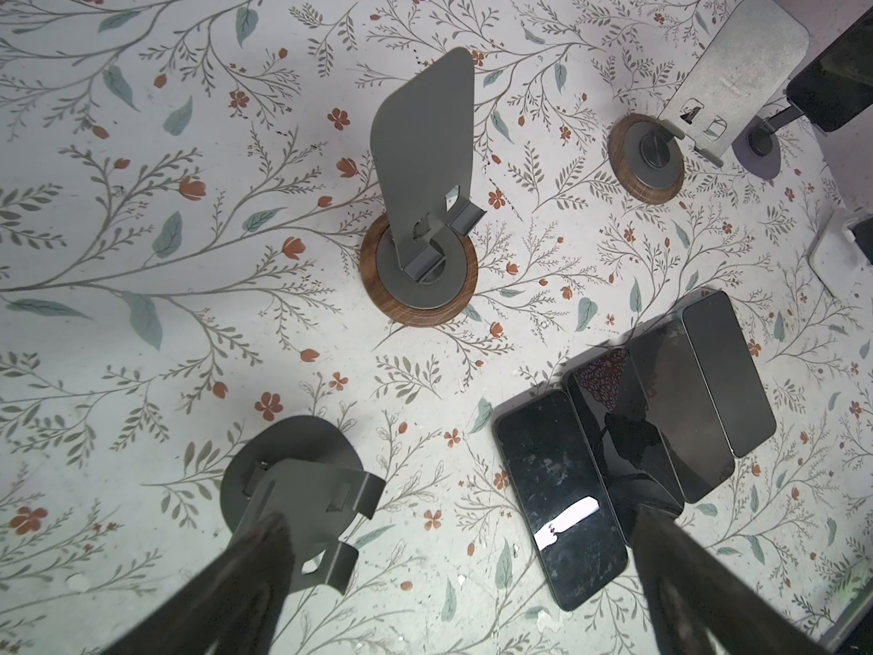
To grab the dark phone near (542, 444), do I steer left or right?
Right.
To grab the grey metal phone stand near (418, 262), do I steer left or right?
Left.
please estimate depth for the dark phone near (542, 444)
Approx. 29.0 centimetres.
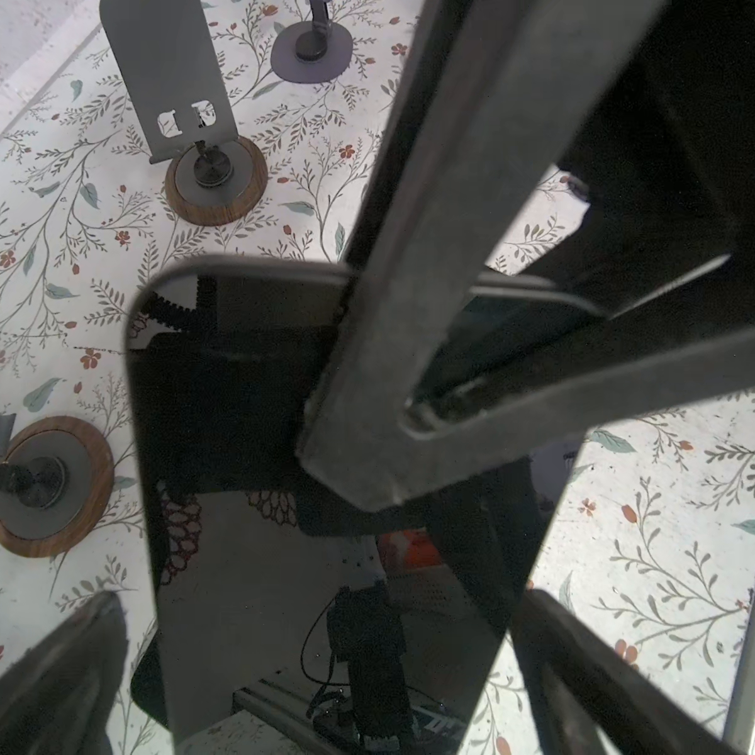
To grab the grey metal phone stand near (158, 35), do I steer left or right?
Left.
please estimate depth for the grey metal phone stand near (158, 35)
Approx. 28.9 centimetres.
